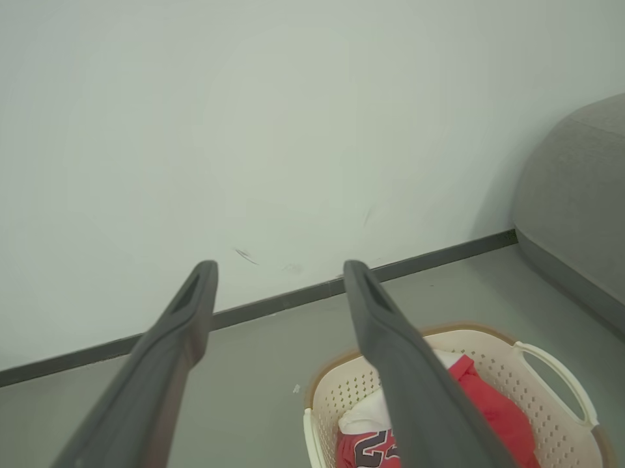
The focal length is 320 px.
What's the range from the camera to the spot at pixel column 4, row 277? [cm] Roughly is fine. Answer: 52 centimetres.
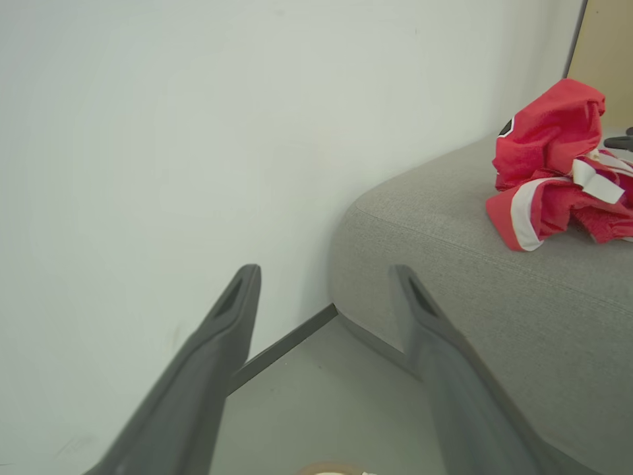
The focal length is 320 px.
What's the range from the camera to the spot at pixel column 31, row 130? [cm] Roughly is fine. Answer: 29 centimetres.
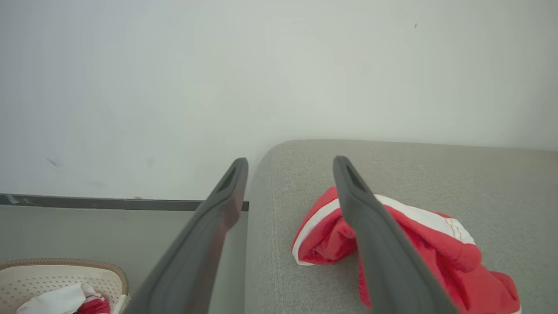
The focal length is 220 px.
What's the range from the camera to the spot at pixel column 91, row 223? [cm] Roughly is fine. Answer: 62 centimetres.
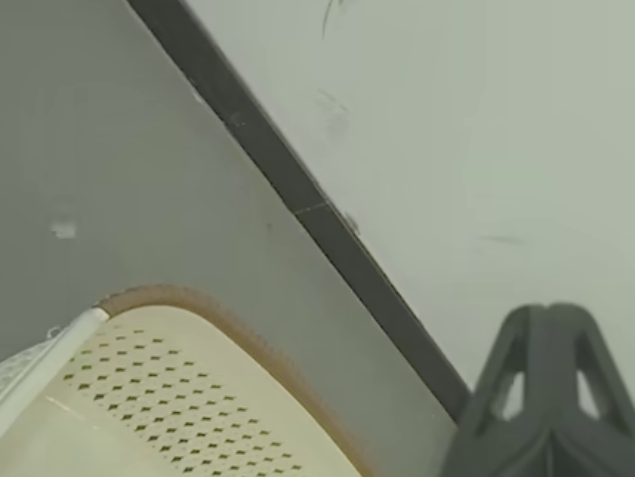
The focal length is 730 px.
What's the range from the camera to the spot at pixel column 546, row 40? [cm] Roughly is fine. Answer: 54 centimetres.
